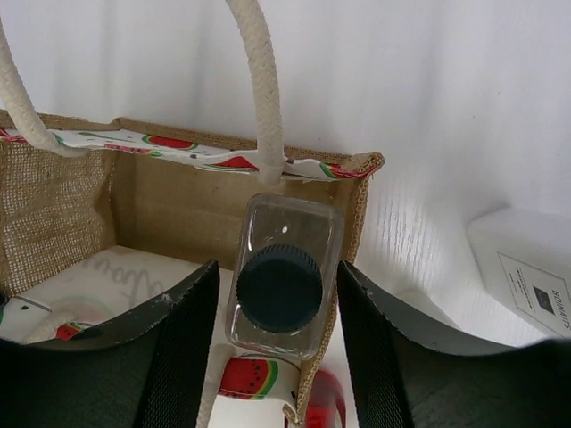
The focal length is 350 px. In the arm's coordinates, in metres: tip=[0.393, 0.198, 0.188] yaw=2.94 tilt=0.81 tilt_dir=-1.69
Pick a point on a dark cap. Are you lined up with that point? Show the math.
Dark cap: at (278, 287)
Going straight down, the gripper lands at: (276, 264)
Gap right in the picture ≈ 0.002 m
Gap up in the picture ≈ -0.007 m
Picture right, in the arm's axes = (cos(yaw), sin(yaw)) = (cos(2.94), sin(2.94)) = (-0.980, 0.200)
Picture up, in the arm's axes = (-sin(yaw), cos(yaw)) = (-0.200, -0.980)
Move = gap right × picture right + gap up × picture up = 0.002 × (-0.980, 0.200) + (-0.007) × (-0.200, -0.980) = (-0.001, 0.007) m
New position = tip + move = (0.393, 0.198) + (-0.001, 0.007) = (0.392, 0.205) m
Distance to move = √((-0.001)² + 0.007²) = 0.007 m
Lined up (within 0.02 m)? 0.007 < 0.02, so yes
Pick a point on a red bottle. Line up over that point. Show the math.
Red bottle: at (326, 409)
Going straight down, the gripper lands at: (276, 264)
Gap right in the picture ≈ 0.029 m
Gap up in the picture ≈ -0.143 m
Picture right, in the arm's axes = (cos(yaw), sin(yaw)) = (cos(2.94), sin(2.94)) = (-0.980, 0.200)
Picture up, in the arm's axes = (-sin(yaw), cos(yaw)) = (-0.200, -0.980)
Move = gap right × picture right + gap up × picture up = 0.029 × (-0.980, 0.200) + (-0.143) × (-0.200, -0.980) = (0.000, 0.146) m
New position = tip + move = (0.393, 0.198) + (0.000, 0.146) = (0.393, 0.344) m
Distance to move = √(0.000² + 0.146²) = 0.146 m
Lined up before the move (within 0.02 m)? 0.146 ≥ 0.02, so no
